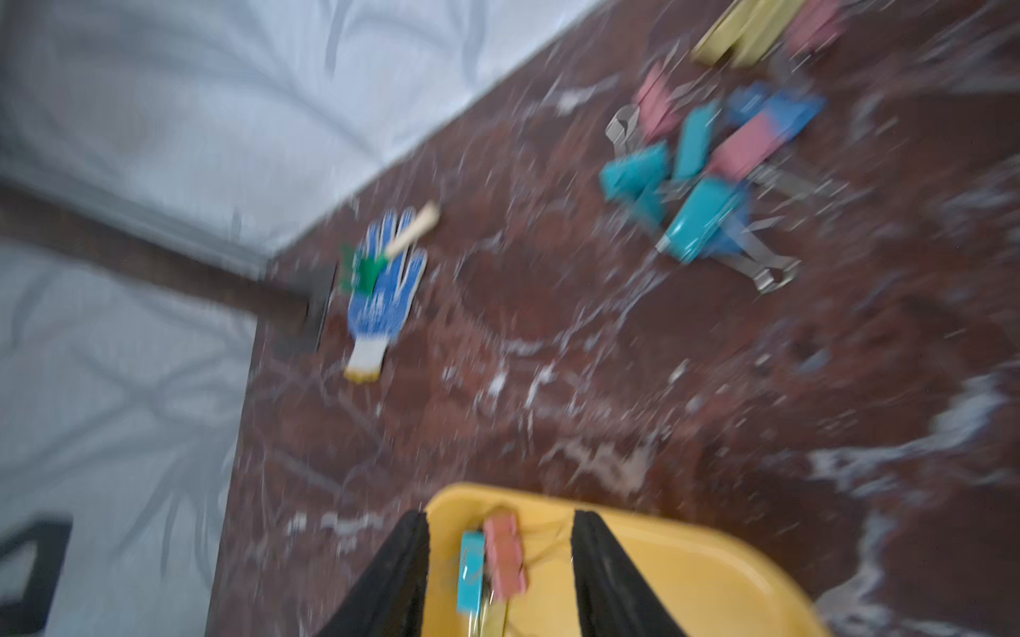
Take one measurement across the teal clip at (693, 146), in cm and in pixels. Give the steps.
Physical size ≈ 5.8 cm
Edge pixels: (685, 179), (705, 104)
Size in pixels = sqrt((705 - 685)^2 + (179 - 104)^2) = 78 px
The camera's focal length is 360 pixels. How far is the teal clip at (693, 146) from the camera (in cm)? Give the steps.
Distance = focal length * physical size / size in pixels = 360 * 5.8 / 78 = 26.8 cm
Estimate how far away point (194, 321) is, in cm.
67.3
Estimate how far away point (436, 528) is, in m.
0.277
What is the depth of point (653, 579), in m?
0.233
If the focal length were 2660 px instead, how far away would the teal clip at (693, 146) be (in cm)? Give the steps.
Distance = focal length * physical size / size in pixels = 2660 * 5.8 / 78 = 197.8 cm
